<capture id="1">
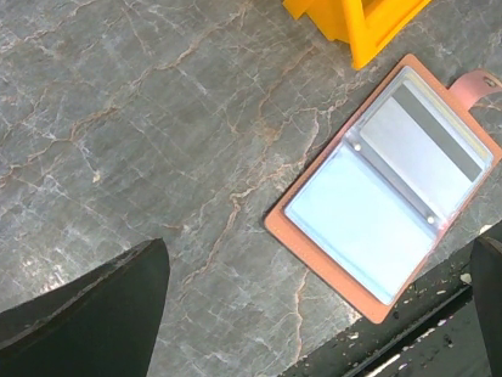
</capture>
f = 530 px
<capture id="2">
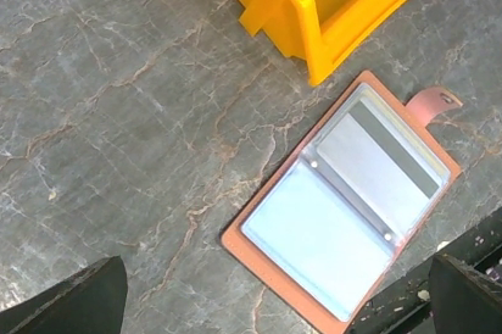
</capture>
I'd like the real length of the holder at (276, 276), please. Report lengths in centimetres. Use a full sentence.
Measured along its longest side, the holder at (276, 276) is about 18 cm.
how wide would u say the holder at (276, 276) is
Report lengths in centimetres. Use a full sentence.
The span of the holder at (276, 276) from edge to edge is 10 cm.
